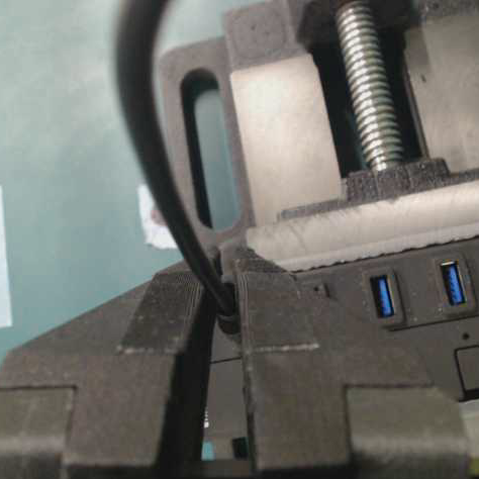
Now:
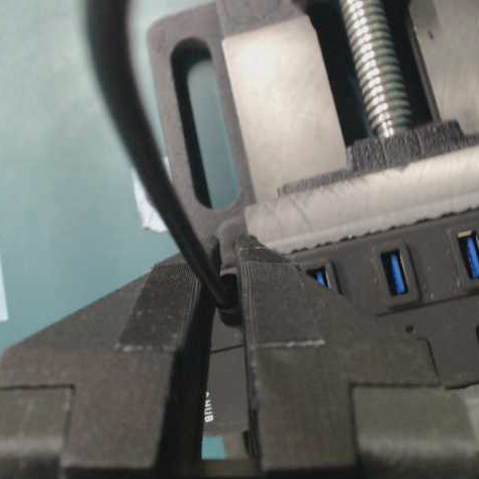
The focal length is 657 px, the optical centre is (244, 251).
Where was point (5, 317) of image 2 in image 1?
[10, 324]
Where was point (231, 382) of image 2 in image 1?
[227, 391]
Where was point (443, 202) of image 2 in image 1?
[428, 233]
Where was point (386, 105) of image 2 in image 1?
[380, 141]
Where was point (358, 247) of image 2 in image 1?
[349, 271]
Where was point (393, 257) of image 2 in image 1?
[381, 281]
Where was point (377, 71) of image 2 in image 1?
[373, 109]
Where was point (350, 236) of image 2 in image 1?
[342, 261]
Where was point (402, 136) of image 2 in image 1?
[394, 171]
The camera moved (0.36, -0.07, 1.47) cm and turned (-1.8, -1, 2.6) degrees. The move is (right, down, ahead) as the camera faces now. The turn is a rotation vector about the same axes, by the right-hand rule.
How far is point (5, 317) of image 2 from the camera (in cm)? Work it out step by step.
Match in image 1: (10, 324)
Lens distortion: small
With the camera's turn undone = (10, 324) rotated by (1.8, 1, -2.6) degrees = (27, 313)
Parallax in x = 27 - 5 = 22 px
Pixels from centre = 27 - 244 = -217 px
Depth = (focal length × move right - pixels from centre × move ahead) / parallax = (657 × 0.36 - (-217) × 1.47) / 22 = (236.52 - (-318.99)) / 22 = 555.51 / 22 = 25.3 cm
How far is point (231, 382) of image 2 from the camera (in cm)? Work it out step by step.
Match in image 1: (227, 391)
Lens distortion: small
With the camera's turn undone = (227, 391) rotated by (1.8, 1, -2.6) degrees = (244, 370)
Parallax in x = 244 - 231 = 13 px
Pixels from centre = 244 - 244 = 0 px
Depth = (focal length × move right - pixels from centre × move ahead) / parallax = (657 × 0.36 - 0 × 1.47) / 13 = (236.52 - 0) / 13 = 236.52 / 13 = 18.2 cm
